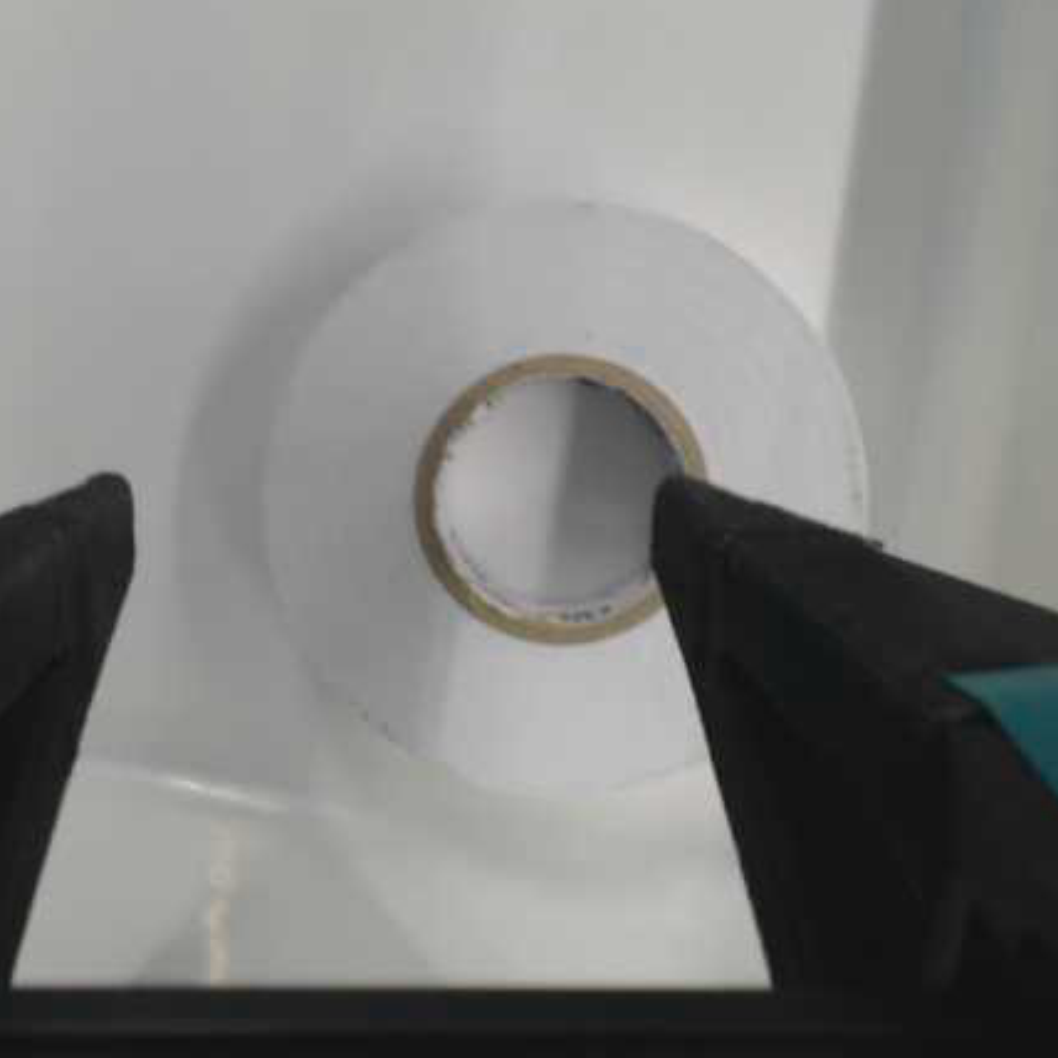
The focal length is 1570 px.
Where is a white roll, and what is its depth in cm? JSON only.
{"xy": [547, 688], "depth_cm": 20.2}
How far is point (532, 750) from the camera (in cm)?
20.2
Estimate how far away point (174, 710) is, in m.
0.225
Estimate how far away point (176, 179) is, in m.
0.220
